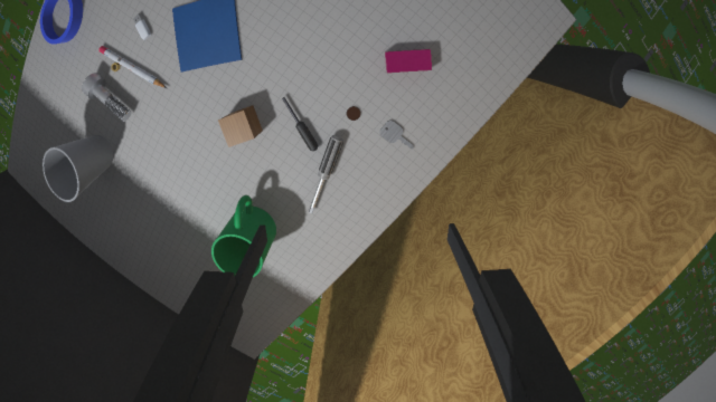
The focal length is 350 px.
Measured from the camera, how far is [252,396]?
2.006 meters

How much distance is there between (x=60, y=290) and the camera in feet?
1.505

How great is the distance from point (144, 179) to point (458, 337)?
1.751ft

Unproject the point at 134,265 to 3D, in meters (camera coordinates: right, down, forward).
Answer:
(-0.433, 0.125, 0.569)

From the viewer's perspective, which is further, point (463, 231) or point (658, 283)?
point (463, 231)

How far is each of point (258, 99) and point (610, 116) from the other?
0.504 m

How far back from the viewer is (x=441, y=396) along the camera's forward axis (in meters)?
0.388

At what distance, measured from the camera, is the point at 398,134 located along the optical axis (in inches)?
17.53

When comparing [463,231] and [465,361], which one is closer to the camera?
[465,361]

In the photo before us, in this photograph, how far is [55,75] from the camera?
40.6 centimetres

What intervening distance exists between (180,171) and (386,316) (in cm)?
44.5

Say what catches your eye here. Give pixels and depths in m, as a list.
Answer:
- coin (354,113): 0.436 m
- tile (206,34): 0.389 m
- block (408,60): 0.387 m
- screwdriver (303,130): 0.436 m
- key (394,133): 0.445 m
- mug (235,247): 0.506 m

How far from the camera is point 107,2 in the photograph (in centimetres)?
36.2

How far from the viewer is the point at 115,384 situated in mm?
424

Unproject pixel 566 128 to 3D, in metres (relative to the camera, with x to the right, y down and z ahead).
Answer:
(0.342, -0.118, 0.490)

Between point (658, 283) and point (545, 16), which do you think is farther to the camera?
point (545, 16)

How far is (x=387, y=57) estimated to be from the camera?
0.387 metres

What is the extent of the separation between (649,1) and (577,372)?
2.256 metres
